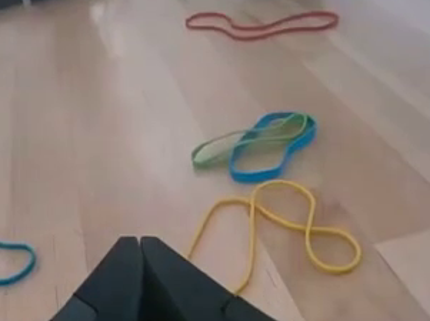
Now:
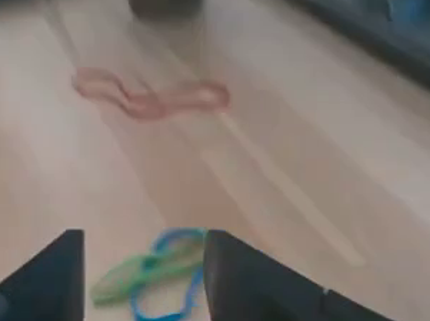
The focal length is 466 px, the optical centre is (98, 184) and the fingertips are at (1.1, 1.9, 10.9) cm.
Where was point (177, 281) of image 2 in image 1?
[274, 148]
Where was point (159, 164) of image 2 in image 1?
[261, 70]
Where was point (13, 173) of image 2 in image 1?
[126, 84]
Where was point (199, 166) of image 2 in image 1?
[301, 69]
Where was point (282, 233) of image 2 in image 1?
[382, 112]
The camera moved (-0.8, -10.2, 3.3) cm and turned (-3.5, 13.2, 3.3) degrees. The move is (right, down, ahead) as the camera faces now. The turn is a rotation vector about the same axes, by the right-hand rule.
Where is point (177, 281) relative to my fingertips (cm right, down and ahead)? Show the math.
Match in image 1: (274, 148)
Lens distortion: small
Without the rotation = (274, 148) rotated by (3.5, -13.2, -3.3) degrees = (157, 115)
Shift in y = 115 - 281 = -166 px
Pixels from centre = 115 - 184 = -69 px
Depth = (focal length * move down - pixels from centre * move ahead) / shift = (466 * (-10.2) - (-69) * 3.3) / (-166) = (-4753.2 - (-227.7)) / (-166) = -4525.5 / (-166) = 27.3 cm
Right of the camera = (x - centre x) * depth / focal length = (177 - 98) * 27.3 / 466 = 4.6 cm
Down from the camera = (y - centre y) * depth / focal length = (281 - 184) * 27.3 / 466 = 5.7 cm
Offset = (right, down, depth) - fingertips = (4.6, 5.7, 27.3) - (1.1, 1.9, 10.9) = (3.5, 3.8, 16.4) cm
If I closed now, would that point be between the fingertips? no
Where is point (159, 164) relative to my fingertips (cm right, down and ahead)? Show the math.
Match in image 1: (261, 70)
Lens distortion: small
Without the rotation = (261, 70) rotated by (3.5, -13.2, -3.3) degrees = (142, 40)
Shift in y = 40 - 164 = -124 px
Pixels from centre = 40 - 184 = -144 px
Depth = (focal length * move down - pixels from centre * move ahead) / shift = (466 * (-10.2) - (-144) * 3.3) / (-124) = (-4753.2 - (-475.2)) / (-124) = -4278 / (-124) = 34.5 cm
Right of the camera = (x - centre x) * depth / focal length = (159 - 98) * 34.5 / 466 = 4.5 cm
Down from the camera = (y - centre y) * depth / focal length = (164 - 184) * 34.5 / 466 = -1.5 cm
Offset = (right, down, depth) - fingertips = (4.5, -1.5, 34.5) - (1.1, 1.9, 10.9) = (3.4, -3.4, 23.6) cm
If I closed now, would that point be between the fingertips? no
